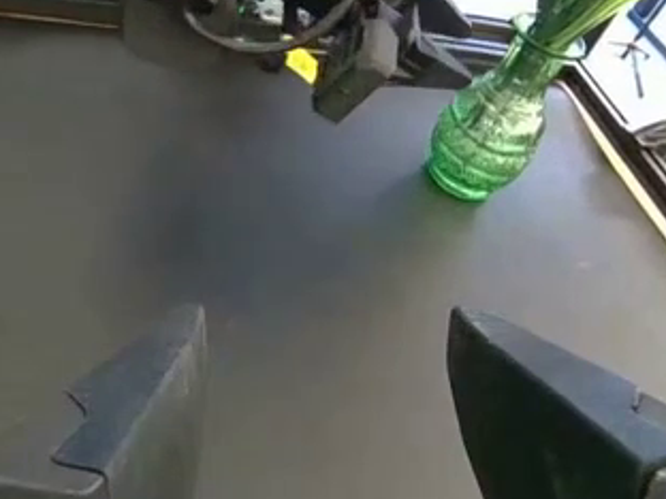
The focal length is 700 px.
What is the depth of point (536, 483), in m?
0.079
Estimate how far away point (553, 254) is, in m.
0.517
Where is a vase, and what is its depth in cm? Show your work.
Position in the image: (487, 133)
Opposite edges: (455, 194), (540, 37)
Span in the image = √((540 - 455)² + (194 - 37)²) = 179 px
Physical span ≈ 12.6 cm
Distance = focal length · physical span / span in the image = 700 · 12.6 / 179 = 49.3 cm
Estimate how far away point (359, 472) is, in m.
0.354
